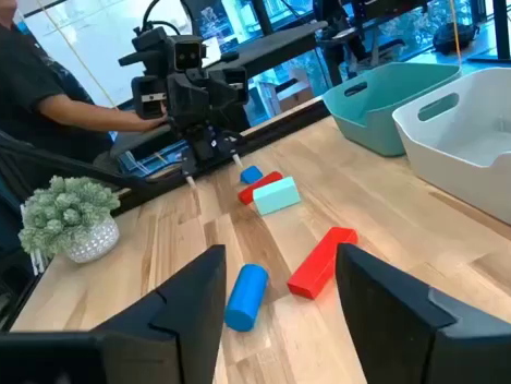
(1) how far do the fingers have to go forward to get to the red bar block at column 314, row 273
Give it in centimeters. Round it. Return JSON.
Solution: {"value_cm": 20}
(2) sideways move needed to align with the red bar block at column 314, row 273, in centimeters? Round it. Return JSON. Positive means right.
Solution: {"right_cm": 5}
